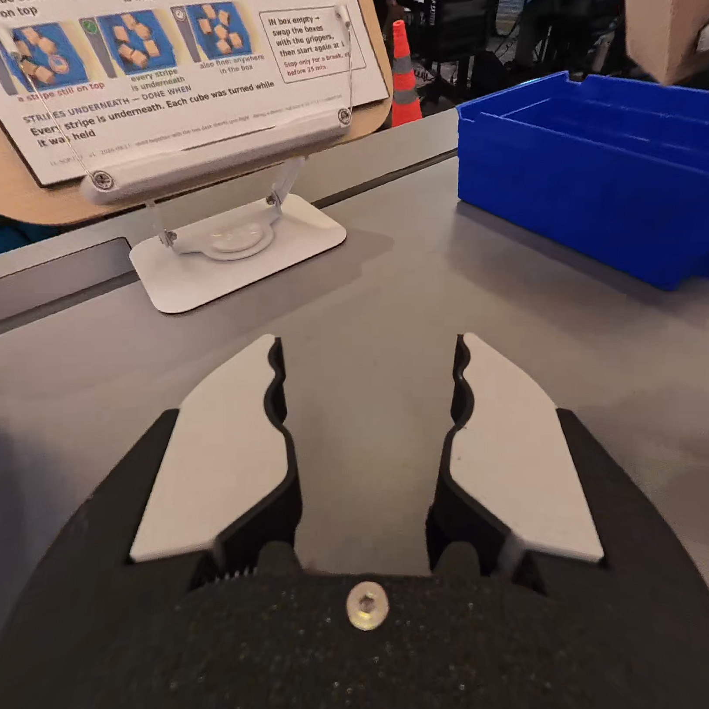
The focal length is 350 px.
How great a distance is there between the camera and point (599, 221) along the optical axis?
0.325 meters

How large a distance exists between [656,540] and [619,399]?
235mm

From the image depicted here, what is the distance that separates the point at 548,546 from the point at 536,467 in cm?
1.7

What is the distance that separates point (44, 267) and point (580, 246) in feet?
1.991

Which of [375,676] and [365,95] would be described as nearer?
[375,676]

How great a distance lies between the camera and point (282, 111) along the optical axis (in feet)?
0.965

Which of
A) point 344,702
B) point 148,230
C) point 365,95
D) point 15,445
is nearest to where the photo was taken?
point 344,702

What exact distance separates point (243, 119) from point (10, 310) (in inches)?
12.60

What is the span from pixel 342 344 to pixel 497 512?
25.0cm

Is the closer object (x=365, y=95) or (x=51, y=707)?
(x=51, y=707)

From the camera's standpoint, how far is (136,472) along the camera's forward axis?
75 mm

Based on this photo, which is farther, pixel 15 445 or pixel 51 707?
pixel 15 445

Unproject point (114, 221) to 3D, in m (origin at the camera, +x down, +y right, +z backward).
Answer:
(-0.181, -0.325, -0.504)

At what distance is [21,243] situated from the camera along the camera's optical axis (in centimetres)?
161.5

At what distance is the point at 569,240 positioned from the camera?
0.362m

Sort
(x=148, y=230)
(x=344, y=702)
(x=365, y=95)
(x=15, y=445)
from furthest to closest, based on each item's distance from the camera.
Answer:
(x=148, y=230), (x=365, y=95), (x=15, y=445), (x=344, y=702)

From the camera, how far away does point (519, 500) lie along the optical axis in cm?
6.5

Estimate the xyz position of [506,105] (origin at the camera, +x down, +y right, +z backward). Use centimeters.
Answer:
(-30.8, 19.1, -43.1)

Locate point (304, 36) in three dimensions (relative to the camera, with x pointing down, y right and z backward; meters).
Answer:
(-0.259, -0.039, -0.295)

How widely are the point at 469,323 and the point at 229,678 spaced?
0.986ft

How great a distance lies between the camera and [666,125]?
39.2 centimetres

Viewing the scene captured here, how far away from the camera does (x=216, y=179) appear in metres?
0.290

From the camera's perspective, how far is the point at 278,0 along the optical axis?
0.282 meters
